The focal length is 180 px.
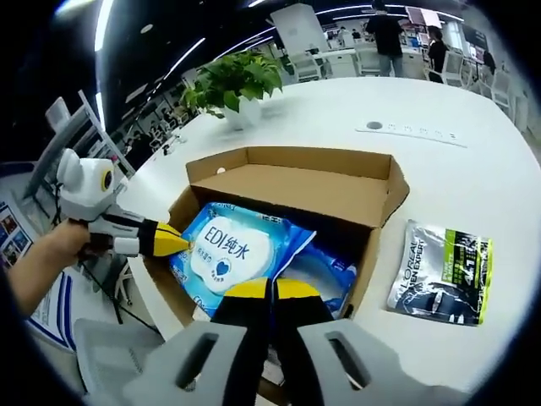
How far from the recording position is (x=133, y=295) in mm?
1251

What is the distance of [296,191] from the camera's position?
8.23 inches

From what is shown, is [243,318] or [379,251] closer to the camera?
[243,318]

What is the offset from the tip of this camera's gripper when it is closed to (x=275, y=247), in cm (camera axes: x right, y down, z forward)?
(-0.8, -1.7, 1.3)

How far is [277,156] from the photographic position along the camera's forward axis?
0.340m

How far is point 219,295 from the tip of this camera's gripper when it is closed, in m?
0.062

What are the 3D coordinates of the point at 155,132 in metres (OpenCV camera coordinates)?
(-3.750, -2.199, 4.613)

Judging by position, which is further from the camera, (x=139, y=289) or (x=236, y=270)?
(x=139, y=289)

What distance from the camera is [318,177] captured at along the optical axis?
0.258m

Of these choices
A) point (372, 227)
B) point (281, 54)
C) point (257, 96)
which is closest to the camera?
point (372, 227)

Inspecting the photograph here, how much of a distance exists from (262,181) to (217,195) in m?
0.069

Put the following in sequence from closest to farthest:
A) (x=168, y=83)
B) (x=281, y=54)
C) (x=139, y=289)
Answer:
(x=139, y=289) < (x=281, y=54) < (x=168, y=83)

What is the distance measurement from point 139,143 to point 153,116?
3.633 meters

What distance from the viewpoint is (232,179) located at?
0.940 ft

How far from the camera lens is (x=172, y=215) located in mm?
268

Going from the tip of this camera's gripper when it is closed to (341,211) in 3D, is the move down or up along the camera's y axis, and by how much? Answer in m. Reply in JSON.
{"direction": "up", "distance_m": 0.045}

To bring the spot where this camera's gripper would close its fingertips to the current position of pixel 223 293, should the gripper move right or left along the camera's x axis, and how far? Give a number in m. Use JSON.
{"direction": "left", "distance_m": 0.051}

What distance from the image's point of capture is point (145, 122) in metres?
4.516

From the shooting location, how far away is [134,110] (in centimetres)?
417.4

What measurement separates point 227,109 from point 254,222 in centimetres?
55.2

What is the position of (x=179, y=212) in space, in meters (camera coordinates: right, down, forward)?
(-0.157, 0.022, 0.277)

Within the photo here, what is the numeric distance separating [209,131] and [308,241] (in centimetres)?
89.9

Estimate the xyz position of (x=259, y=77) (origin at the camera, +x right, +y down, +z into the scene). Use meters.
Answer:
(-0.038, -0.388, 0.467)

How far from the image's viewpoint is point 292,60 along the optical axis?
8.166 ft

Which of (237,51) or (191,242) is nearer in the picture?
(191,242)

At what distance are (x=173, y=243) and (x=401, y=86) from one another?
87.0cm

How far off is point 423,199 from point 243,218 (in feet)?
0.829
